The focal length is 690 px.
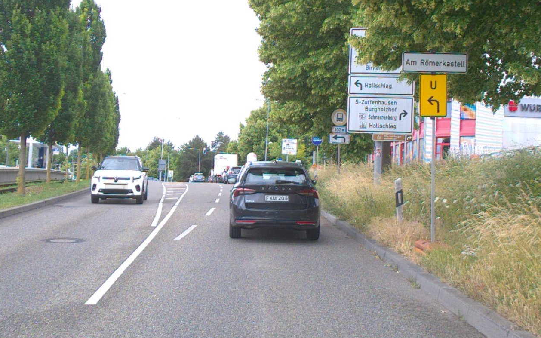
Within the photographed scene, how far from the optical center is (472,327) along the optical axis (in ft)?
21.7

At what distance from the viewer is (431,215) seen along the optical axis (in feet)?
41.9

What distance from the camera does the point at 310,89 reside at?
25.6 m

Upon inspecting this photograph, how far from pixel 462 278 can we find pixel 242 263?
3.44 meters

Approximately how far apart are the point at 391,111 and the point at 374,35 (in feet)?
24.8

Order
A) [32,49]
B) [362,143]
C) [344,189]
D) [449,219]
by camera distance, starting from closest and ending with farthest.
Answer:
[449,219] < [344,189] < [32,49] < [362,143]

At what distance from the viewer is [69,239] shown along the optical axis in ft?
42.1

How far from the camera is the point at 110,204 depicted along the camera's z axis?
22774 millimetres

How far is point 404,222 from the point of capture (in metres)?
12.2

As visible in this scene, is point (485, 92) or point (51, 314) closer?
point (51, 314)

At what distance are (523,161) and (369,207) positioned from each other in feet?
15.5

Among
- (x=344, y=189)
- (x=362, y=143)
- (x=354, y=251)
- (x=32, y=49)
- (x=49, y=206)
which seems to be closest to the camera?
(x=354, y=251)

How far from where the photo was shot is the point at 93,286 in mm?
8248

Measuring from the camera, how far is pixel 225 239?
522 inches

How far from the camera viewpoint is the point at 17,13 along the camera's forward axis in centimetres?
2384

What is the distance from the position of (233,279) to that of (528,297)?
3.81 m

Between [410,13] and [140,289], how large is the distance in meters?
5.96

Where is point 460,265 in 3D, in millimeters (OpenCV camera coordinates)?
(2302, 1115, 8552)

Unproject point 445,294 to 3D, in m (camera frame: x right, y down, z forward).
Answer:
(1.94, 1.32, 7.80)

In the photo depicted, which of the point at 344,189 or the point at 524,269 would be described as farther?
the point at 344,189

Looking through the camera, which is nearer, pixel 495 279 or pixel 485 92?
pixel 495 279

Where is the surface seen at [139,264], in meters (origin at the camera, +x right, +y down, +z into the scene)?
(-1.87, 1.29, 9.82)

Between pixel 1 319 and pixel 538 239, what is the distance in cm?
502
